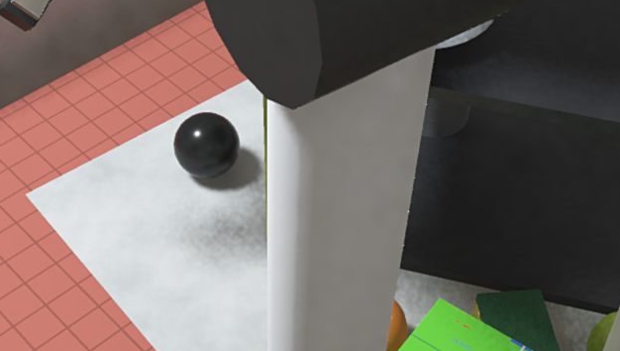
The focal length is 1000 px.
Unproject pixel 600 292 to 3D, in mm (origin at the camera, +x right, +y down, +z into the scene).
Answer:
(266, 107, 916)

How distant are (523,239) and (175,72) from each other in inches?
17.12

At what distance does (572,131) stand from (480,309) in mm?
278

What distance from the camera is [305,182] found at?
428 millimetres

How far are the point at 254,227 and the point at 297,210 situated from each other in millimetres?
539

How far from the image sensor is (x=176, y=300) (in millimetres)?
919

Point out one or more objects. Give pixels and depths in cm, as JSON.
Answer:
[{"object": "ball", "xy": [206, 145], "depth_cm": 97.6}]

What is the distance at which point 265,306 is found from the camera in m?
0.916

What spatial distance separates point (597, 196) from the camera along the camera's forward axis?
99.7 cm

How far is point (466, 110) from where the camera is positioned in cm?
104.7

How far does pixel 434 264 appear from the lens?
936mm

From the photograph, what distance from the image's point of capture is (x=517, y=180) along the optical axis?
1010 millimetres

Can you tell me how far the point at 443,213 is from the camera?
0.979 m

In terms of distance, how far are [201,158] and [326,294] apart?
51.5cm

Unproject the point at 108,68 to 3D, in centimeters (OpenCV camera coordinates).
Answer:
(-22.8, -12.1, 113.8)
